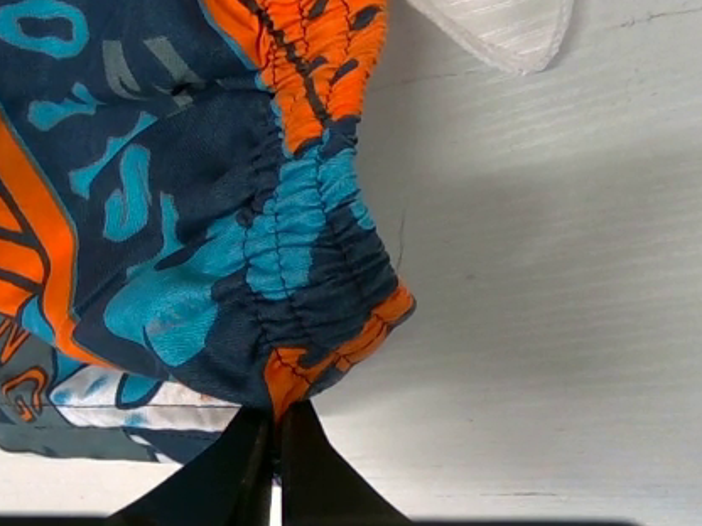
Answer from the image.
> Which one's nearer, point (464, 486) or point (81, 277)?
point (81, 277)
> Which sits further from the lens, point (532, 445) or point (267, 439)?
point (532, 445)
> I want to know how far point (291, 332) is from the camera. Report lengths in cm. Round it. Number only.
13
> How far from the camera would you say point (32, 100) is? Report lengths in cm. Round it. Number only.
16
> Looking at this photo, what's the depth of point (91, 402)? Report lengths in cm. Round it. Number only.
19
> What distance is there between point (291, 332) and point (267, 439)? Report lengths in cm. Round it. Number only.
3
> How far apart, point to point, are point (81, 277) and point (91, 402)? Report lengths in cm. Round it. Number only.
5
